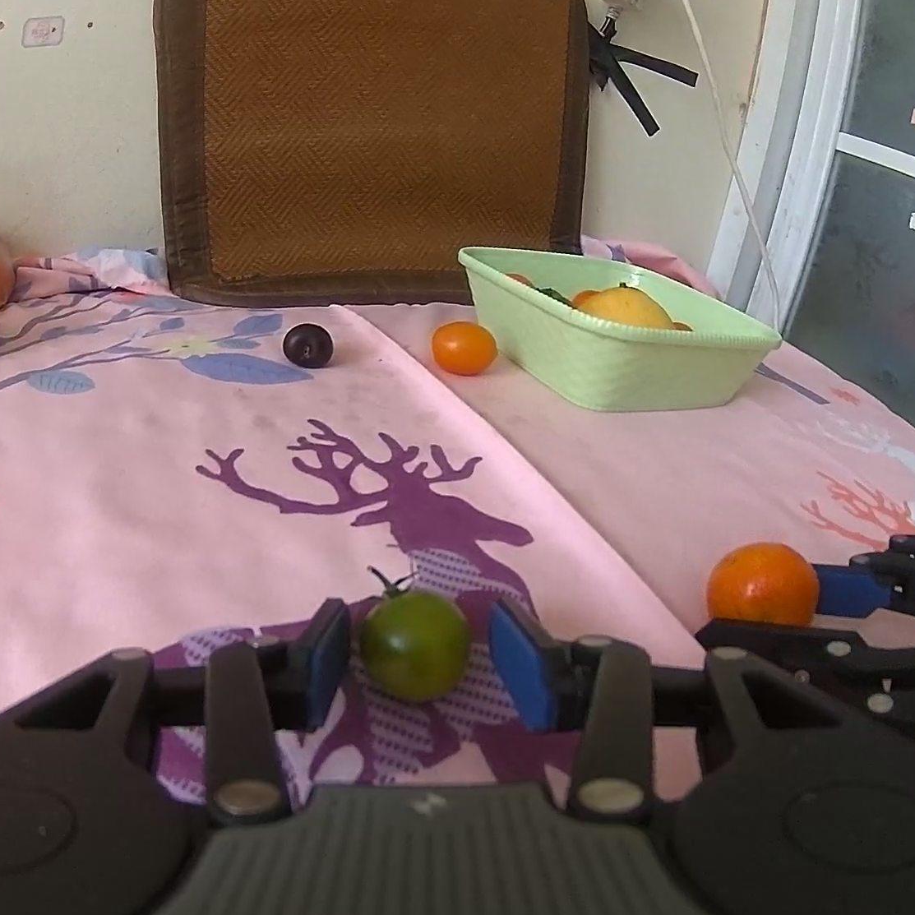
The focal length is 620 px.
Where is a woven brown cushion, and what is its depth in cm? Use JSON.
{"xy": [369, 128], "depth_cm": 45.1}
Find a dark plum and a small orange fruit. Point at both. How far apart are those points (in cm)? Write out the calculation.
Dark plum: pixel (307, 344), depth ≈ 30.9 cm
Small orange fruit: pixel (464, 348), depth ≈ 32.5 cm
Difference in the image plane ≈ 8.2 cm
Depth difference = 32.5 - 30.9 = 1.6 cm
Straight-line distance = √(difference in the image plane² + depth difference²) = √(8.2² + 1.6²) = 8.4 cm
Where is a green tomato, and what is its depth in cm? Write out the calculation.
Position in the image: (416, 644)
Edges: (359, 627), (470, 654)
Size in the image = √((470 - 359)² + (654 - 627)²) = 114 px
Physical size ≈ 2.8 cm
Distance = focal length · physical size / size in the image = 620 · 2.8 / 114 = 15.2 cm
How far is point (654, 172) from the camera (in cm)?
60.5
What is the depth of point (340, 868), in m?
0.048
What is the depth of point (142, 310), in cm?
37.8
